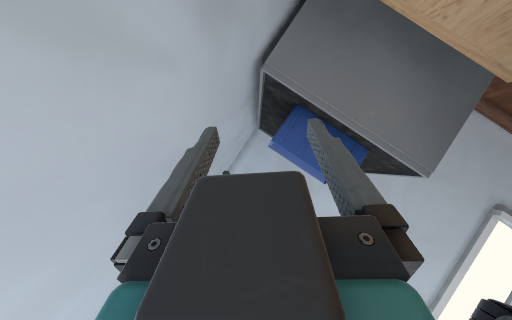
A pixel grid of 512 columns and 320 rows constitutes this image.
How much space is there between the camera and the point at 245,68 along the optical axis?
38.8cm

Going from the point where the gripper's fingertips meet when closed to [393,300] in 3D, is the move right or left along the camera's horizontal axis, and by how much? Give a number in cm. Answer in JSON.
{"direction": "right", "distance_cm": 2.6}

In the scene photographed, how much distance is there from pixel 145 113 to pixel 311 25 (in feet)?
1.386

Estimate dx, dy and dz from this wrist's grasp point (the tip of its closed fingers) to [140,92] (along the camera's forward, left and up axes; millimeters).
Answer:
(10, 118, 39)

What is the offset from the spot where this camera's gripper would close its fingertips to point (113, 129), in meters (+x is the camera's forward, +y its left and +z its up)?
(0.008, 0.142, 0.003)

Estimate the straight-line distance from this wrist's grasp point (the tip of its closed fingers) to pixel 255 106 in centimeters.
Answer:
60.5

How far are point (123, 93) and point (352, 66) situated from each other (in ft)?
1.487

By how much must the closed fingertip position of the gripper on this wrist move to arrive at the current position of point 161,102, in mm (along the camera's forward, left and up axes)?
(46, 116, 41)

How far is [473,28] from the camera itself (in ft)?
0.920

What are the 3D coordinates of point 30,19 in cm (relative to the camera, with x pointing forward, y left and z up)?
(9.0, 11.1, 6.9)

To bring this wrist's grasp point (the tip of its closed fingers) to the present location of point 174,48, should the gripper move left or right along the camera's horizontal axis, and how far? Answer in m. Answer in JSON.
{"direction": "left", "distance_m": 0.087}

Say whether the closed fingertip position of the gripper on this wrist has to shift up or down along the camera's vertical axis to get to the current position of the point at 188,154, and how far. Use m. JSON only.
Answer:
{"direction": "down", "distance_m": 0.023}

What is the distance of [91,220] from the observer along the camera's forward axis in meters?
0.227

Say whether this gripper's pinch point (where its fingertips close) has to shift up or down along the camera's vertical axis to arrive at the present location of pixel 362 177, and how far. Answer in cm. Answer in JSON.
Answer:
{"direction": "down", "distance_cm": 3.5}

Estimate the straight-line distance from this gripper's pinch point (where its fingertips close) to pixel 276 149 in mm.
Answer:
462

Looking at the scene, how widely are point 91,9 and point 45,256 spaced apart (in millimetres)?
246

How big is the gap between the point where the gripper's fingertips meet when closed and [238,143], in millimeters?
763

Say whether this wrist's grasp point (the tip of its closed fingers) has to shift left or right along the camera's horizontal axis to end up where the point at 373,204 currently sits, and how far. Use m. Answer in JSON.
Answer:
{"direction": "right", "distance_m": 0.043}

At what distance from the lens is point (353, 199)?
81 mm

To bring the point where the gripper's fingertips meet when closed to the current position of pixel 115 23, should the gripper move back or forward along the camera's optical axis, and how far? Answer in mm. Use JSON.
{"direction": "back", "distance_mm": 43}
